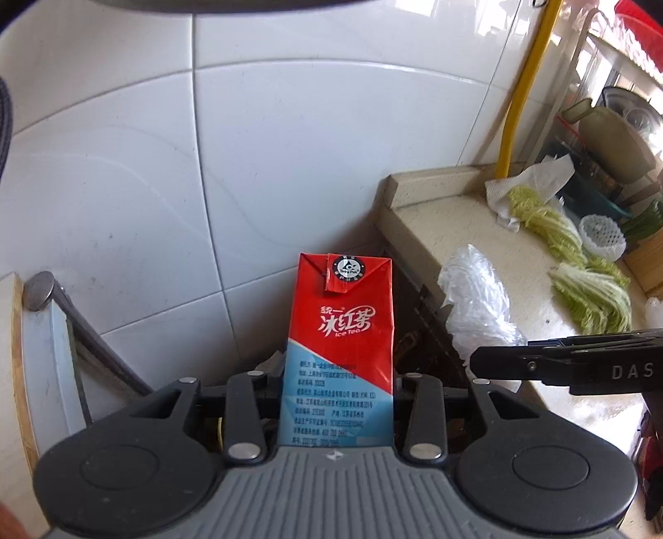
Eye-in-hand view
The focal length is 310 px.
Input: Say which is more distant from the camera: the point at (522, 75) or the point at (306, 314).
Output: point at (522, 75)
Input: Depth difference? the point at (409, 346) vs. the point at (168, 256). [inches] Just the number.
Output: 6.0
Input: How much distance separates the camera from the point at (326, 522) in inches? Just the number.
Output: 1.7
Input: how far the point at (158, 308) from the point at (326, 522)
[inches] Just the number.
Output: 13.0
